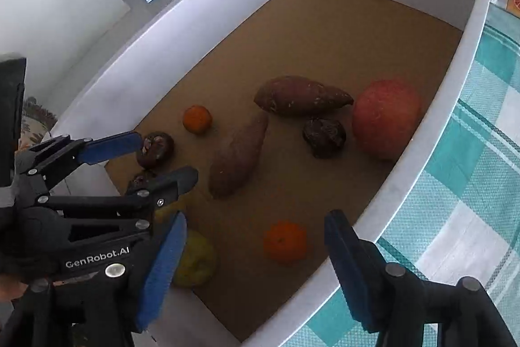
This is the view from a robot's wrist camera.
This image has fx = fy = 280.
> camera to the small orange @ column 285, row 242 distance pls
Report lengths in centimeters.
20.4
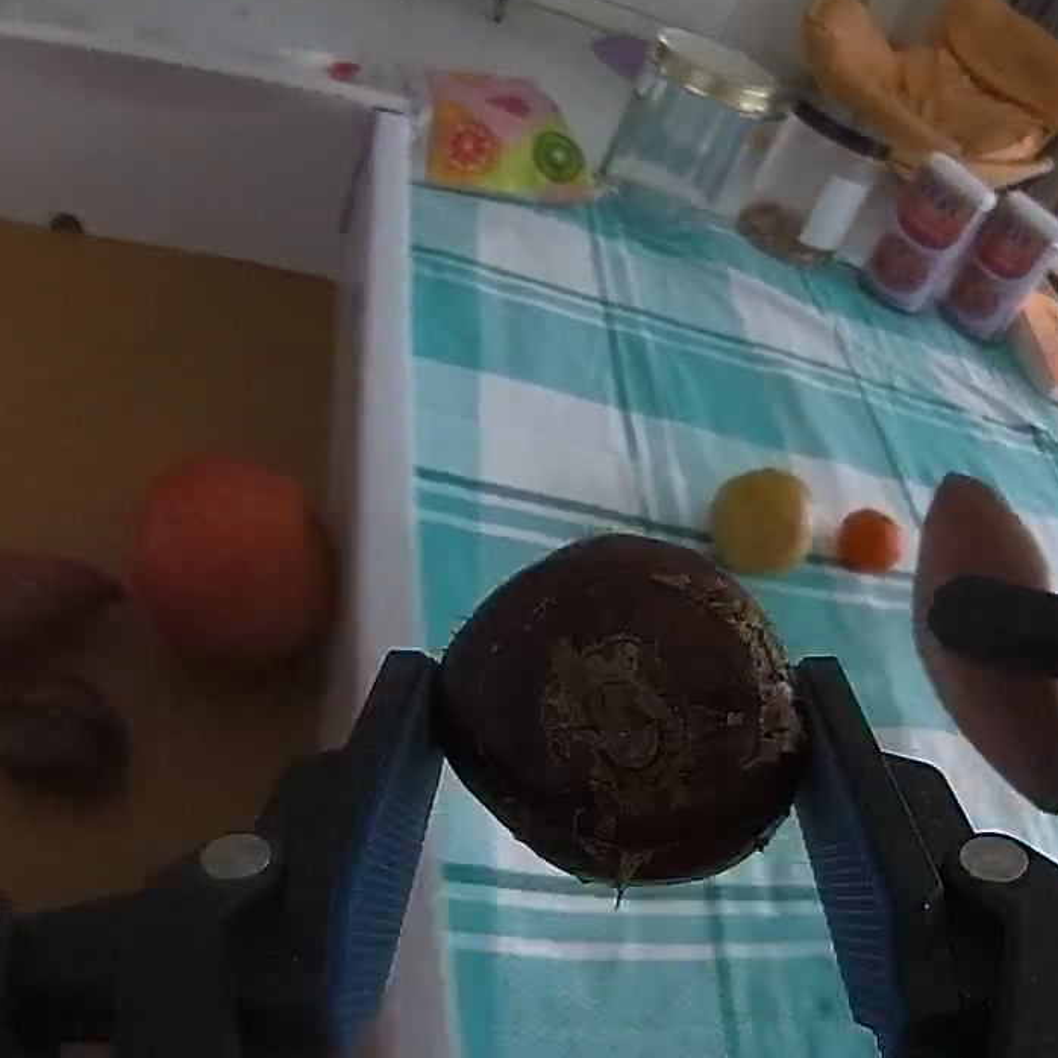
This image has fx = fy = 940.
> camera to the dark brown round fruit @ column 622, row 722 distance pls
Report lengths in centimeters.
10.2
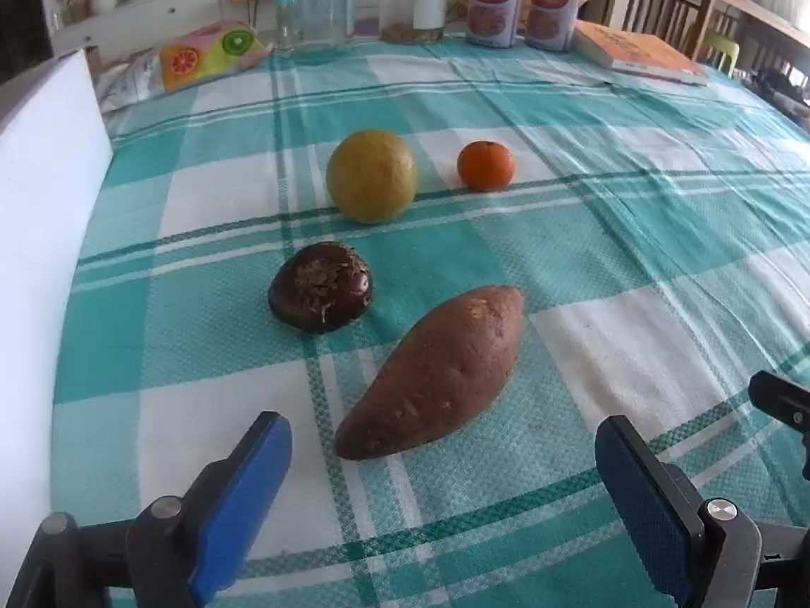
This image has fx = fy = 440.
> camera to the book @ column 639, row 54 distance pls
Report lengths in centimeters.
48.9
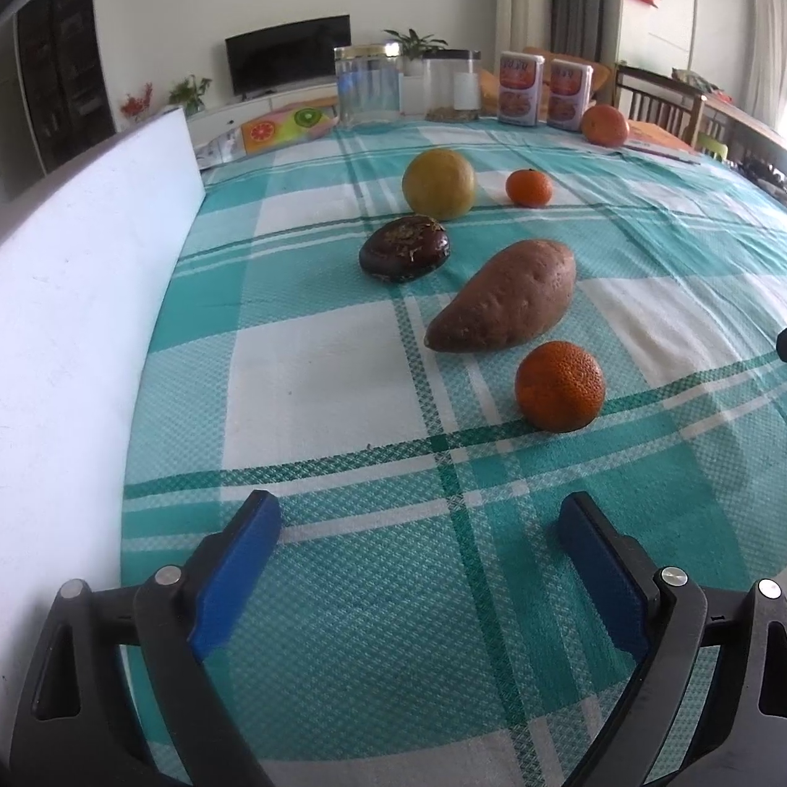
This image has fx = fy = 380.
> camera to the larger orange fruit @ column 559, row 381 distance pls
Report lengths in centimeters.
11.8
